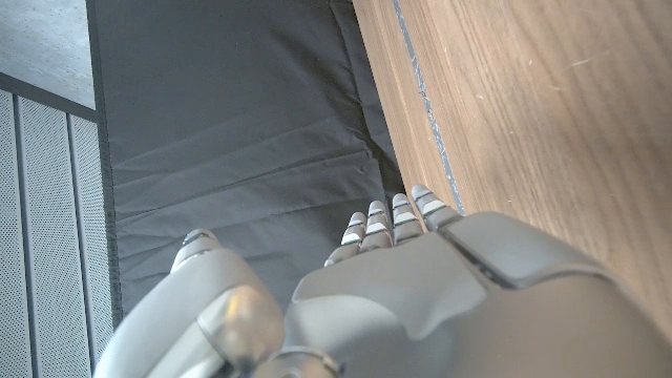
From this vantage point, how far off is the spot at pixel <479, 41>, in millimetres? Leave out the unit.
179
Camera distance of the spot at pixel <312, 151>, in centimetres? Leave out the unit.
59.6
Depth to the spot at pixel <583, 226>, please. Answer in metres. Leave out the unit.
0.133
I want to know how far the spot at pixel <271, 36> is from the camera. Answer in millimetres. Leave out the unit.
653
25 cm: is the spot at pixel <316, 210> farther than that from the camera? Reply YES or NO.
YES
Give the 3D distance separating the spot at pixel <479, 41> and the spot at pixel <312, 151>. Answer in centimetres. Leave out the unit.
44.7
